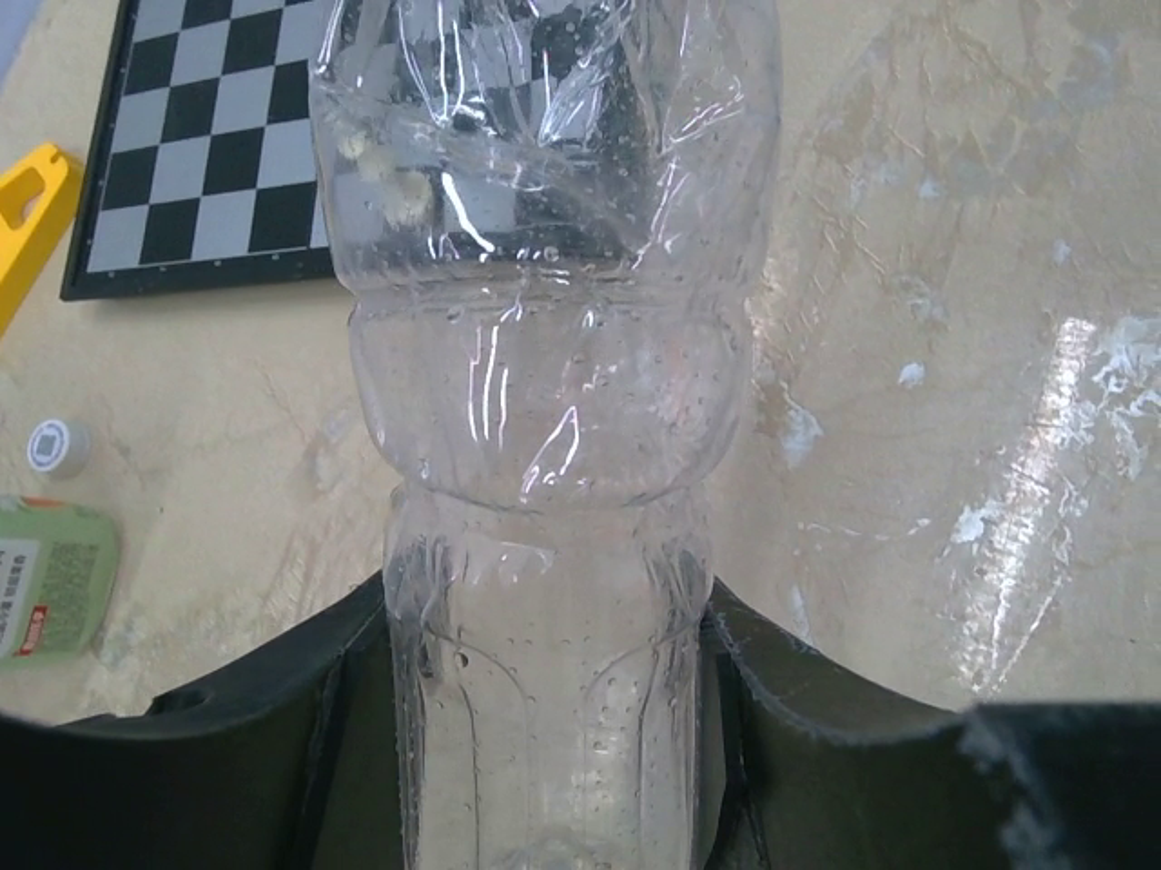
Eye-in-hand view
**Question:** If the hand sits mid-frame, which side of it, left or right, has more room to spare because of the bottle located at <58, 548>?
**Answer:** Right

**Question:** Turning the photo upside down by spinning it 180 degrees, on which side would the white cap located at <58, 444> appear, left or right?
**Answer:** Right

